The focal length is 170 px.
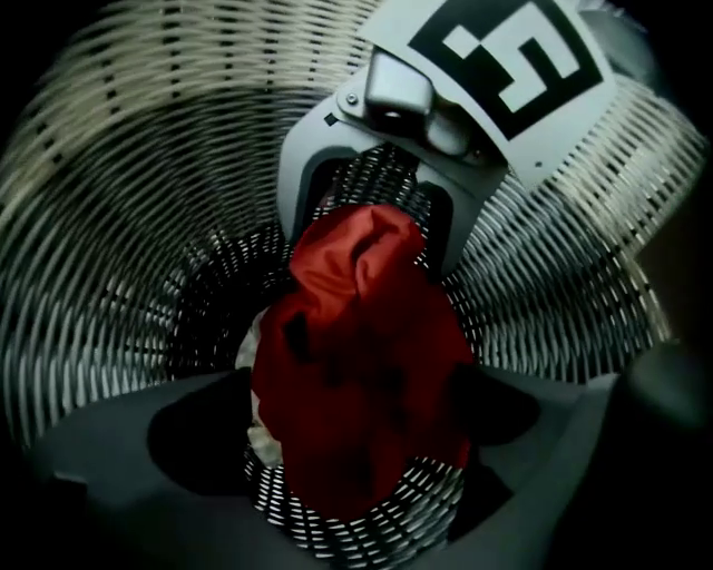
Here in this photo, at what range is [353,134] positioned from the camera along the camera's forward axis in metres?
0.090

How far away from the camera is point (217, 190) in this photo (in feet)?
0.384

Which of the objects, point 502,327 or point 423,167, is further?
point 502,327

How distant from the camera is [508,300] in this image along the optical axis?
13.6 cm

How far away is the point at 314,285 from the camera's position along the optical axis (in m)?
0.129

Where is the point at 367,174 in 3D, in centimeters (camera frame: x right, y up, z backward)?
(1.2, 14.1, -18.9)

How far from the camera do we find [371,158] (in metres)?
0.175

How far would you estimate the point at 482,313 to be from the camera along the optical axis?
0.520 feet

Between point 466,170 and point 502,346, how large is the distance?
15.8cm

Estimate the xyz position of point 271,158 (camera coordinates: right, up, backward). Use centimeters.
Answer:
(-8.7, 12.8, -13.3)

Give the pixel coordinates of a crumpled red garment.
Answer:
(362, 290)

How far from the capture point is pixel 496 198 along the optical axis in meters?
0.133

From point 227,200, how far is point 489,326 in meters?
0.299

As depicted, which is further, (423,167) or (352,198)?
(352,198)

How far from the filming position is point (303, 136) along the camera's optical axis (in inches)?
3.63

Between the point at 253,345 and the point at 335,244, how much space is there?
166 mm

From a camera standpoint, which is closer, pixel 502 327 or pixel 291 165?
pixel 291 165

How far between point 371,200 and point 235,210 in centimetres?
16.5
